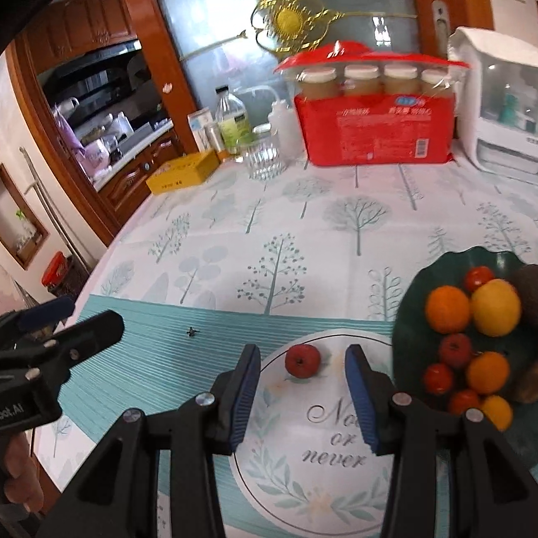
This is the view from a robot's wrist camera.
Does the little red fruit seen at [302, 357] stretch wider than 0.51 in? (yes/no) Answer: yes
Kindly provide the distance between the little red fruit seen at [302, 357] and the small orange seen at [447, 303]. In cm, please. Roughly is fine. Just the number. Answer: 14
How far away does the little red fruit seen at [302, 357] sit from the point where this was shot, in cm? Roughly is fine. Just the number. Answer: 21
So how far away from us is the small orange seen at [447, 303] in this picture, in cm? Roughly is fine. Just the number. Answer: 20
